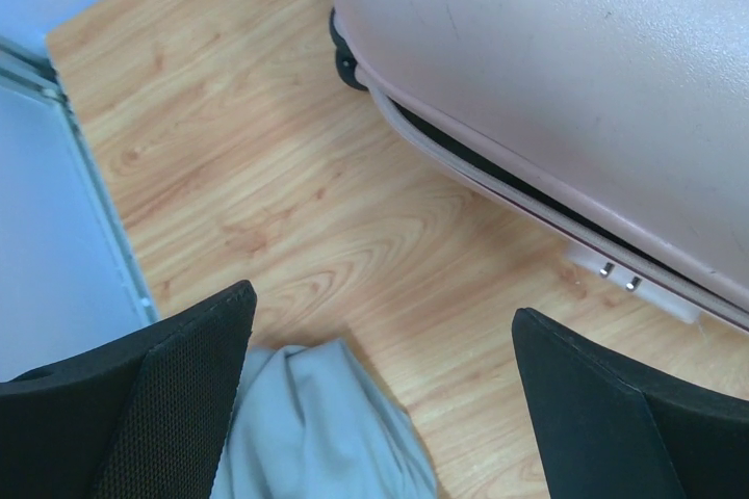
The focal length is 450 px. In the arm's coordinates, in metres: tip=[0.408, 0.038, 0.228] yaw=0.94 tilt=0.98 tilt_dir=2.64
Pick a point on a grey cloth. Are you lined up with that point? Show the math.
Grey cloth: at (323, 442)
Where the gripper would land, going straight down: (434, 302)
Error right in the picture ≈ -0.069 m
Error up in the picture ≈ -0.095 m
Picture right, in the arm's axes = (cos(yaw), sin(yaw)) = (cos(0.94), sin(0.94)) = (0.590, 0.808)
Picture up, in the arm's axes = (-sin(yaw), cos(yaw)) = (-0.808, 0.590)
Move = error right × picture right + error up × picture up = -0.069 × (0.590, 0.808) + (-0.095) × (-0.808, 0.590) = (0.036, -0.112) m
Target = tip + move = (0.408, 0.038) + (0.036, -0.112) = (0.444, -0.074) m
Length of the move = √(0.036² + (-0.112)²) = 0.118 m
Lined up (within 0.02 m)? 0.118 ≥ 0.02, so no
